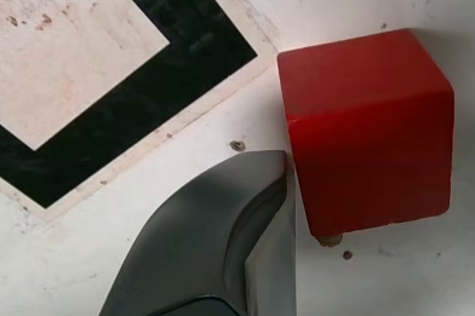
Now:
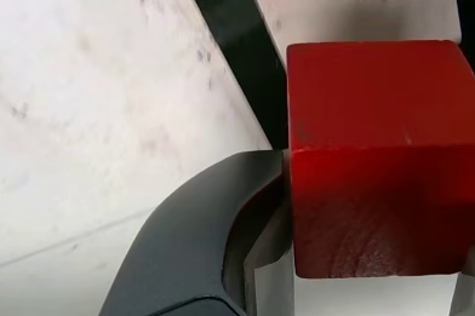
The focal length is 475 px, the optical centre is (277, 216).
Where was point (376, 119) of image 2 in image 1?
moved
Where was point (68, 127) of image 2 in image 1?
out of view
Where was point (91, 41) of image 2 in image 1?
out of view
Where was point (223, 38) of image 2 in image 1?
out of view
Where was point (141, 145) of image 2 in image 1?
out of view
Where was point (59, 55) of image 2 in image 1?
out of view
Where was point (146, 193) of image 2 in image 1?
out of view
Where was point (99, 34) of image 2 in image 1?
out of view
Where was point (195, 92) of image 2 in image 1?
out of view
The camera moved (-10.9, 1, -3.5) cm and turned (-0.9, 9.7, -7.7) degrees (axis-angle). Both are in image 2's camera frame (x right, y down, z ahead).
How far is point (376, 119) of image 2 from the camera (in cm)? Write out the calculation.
In image 1: it moved, so can't triangulate
Estimated depth ≈ 9.0 cm
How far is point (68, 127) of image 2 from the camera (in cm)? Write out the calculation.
In image 1: out of view, so can't triangulate
Estimated depth ≈ 17.5 cm
